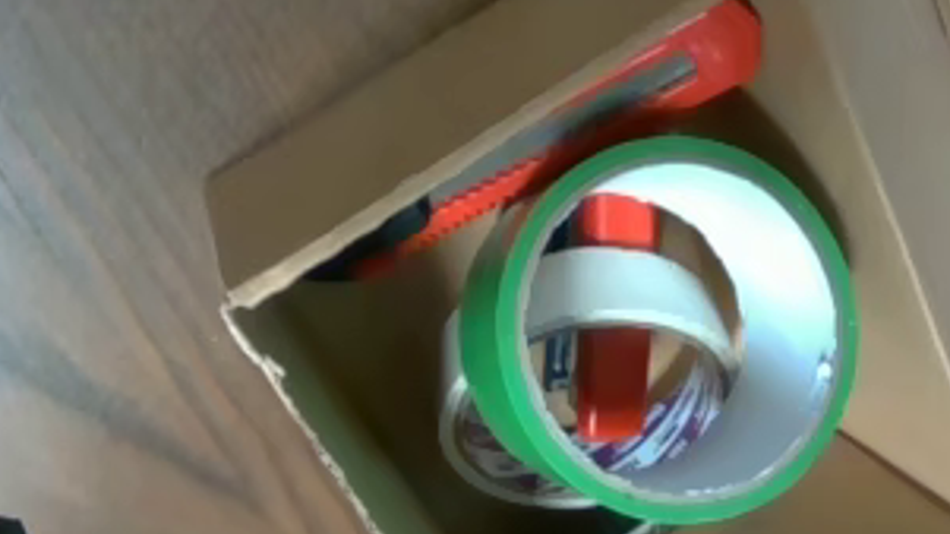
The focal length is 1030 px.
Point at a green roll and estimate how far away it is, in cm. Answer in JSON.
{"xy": [702, 178], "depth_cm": 24.7}
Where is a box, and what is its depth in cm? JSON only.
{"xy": [907, 156], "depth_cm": 27.2}
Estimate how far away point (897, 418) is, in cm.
28.8
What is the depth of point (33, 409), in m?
0.293
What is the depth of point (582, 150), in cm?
25.5
